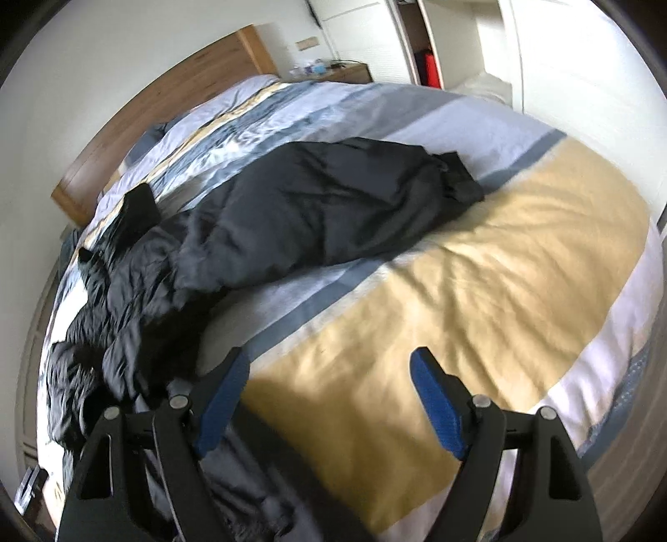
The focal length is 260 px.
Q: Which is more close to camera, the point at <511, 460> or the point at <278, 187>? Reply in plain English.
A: The nearer one is the point at <511, 460>.
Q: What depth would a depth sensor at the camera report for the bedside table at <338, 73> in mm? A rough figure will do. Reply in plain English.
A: Approximately 1243 mm.
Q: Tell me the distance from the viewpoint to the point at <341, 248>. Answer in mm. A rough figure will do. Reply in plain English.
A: Close to 213 mm.
